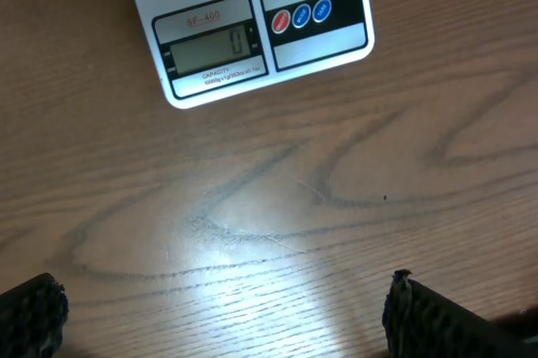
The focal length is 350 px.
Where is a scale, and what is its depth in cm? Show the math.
Location: (243, 36)
Edges: (150, 45), (372, 45)
Size in pixels = 372 - 150 = 222 px
True size ≈ 15.3 cm
Depth = focal length × true size / size in pixels = 350 × 15.3 / 222 = 24.1 cm
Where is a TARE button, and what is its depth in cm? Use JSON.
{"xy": [323, 8], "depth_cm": 23.4}
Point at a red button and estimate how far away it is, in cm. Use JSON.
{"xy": [282, 19], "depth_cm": 23.4}
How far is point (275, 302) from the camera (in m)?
0.28
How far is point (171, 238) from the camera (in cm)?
27.3
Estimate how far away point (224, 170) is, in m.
0.27
